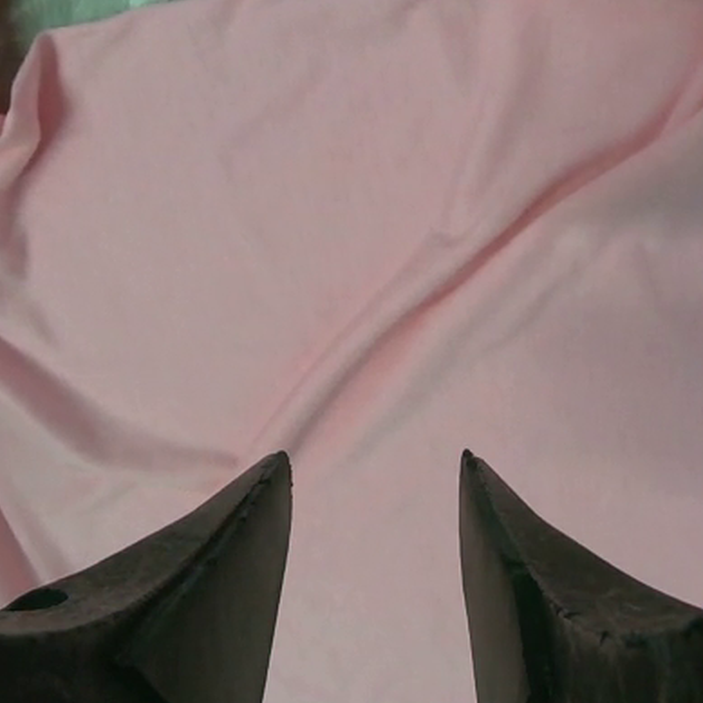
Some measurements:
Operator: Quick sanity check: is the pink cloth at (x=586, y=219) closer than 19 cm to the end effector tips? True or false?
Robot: true
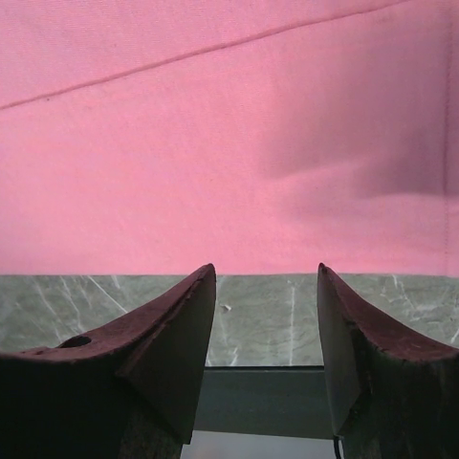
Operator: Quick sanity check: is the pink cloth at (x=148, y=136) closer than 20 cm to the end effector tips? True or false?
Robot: true
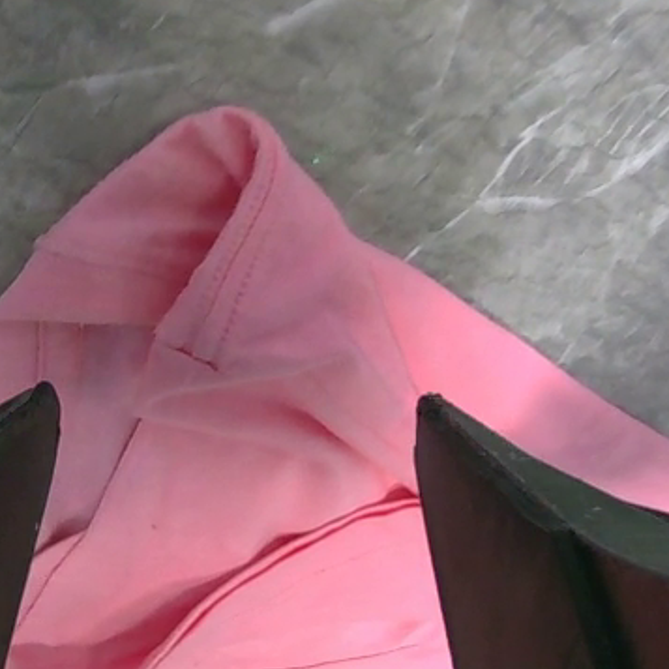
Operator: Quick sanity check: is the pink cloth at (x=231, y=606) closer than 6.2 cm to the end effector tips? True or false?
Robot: false
